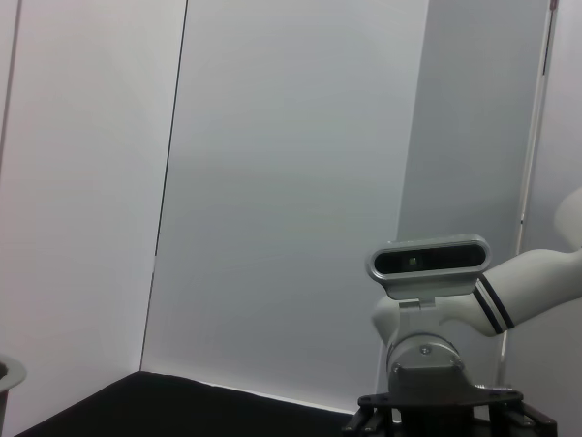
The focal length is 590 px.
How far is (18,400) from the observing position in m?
0.72

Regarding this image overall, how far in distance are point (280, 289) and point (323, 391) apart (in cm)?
17.3

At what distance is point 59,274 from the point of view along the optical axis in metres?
0.74

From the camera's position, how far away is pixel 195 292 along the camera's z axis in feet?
3.08

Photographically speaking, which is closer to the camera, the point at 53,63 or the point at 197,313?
the point at 53,63

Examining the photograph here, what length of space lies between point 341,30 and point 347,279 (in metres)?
0.37

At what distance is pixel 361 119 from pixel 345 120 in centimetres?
2.4

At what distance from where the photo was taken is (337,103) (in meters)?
0.88

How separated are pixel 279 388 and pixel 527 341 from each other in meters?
0.41

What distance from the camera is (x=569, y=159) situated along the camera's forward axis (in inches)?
39.98

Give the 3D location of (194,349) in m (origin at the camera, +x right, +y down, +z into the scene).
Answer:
(-0.155, 0.210, 0.945)

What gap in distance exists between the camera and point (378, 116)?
2.855ft

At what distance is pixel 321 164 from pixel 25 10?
0.45 meters

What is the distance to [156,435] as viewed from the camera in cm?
76.6

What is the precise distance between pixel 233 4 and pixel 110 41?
8.76 inches

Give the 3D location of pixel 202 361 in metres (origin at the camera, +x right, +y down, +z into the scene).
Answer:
(-0.141, 0.230, 0.945)

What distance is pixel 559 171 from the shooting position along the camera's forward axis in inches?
40.13

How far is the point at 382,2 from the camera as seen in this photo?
858mm

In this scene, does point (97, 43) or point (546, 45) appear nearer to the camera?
point (97, 43)

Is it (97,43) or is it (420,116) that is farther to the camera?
(420,116)

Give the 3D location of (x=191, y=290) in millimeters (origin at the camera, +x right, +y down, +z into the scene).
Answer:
(-159, 115, 939)
